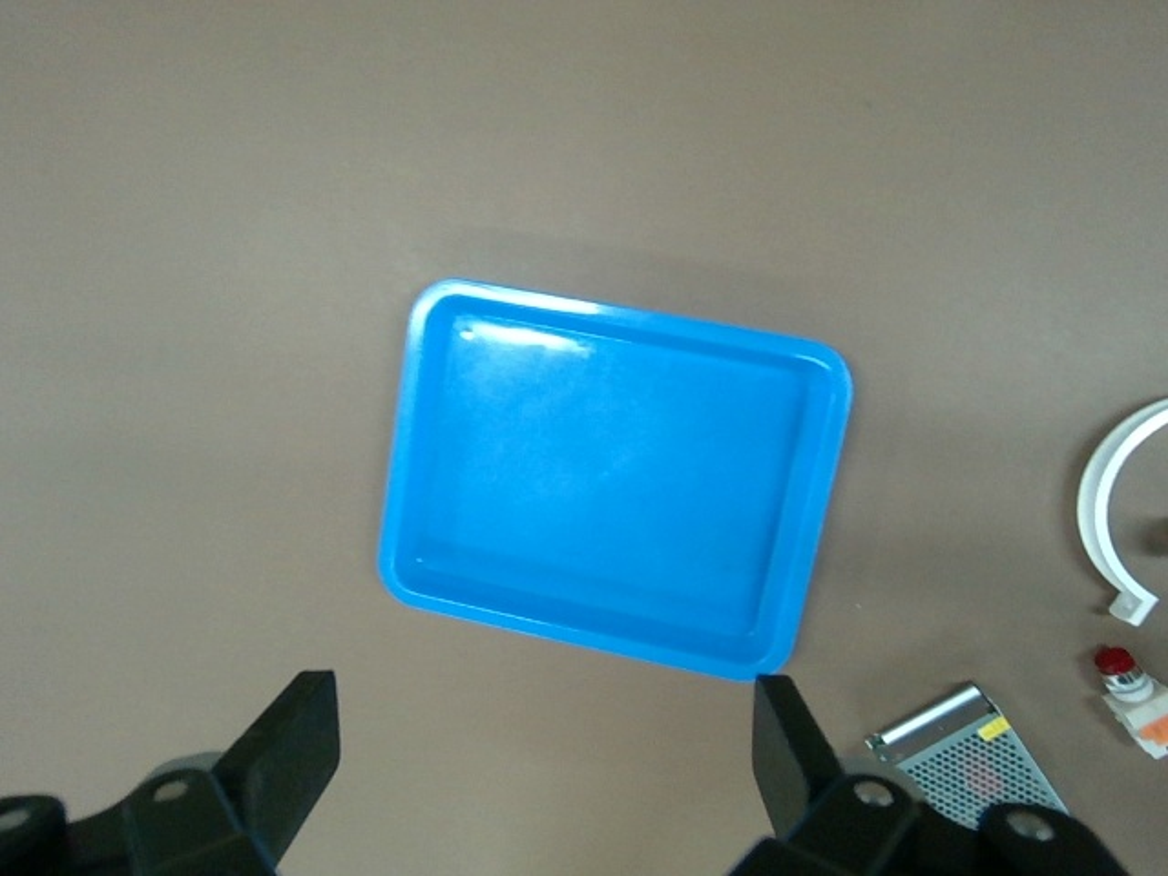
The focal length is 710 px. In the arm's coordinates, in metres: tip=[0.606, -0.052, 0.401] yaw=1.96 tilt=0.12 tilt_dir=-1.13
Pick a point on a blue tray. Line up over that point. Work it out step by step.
Blue tray: at (610, 473)
Going straight down, the gripper lands at: (637, 476)
Offset right in the picture ≈ -0.022 m
Offset up in the picture ≈ 0.002 m
Picture right, in the arm's axes = (cos(yaw), sin(yaw)) = (cos(1.96), sin(1.96)) = (-0.379, 0.925)
Picture up, in the arm's axes = (-sin(yaw), cos(yaw)) = (-0.925, -0.379)
Move = offset right · picture right + offset up · picture up = -0.022 · (-0.379, 0.925) + 0.002 · (-0.925, -0.379) = (0.006, -0.021) m
Target = tip + move = (0.606, -0.052) + (0.006, -0.021) = (0.612, -0.073) m
Length of the move = √(0.006² + (-0.021)²) = 0.022 m
Lined up to begin with (within 0.02 m)? 0.022 ≥ 0.02, so no
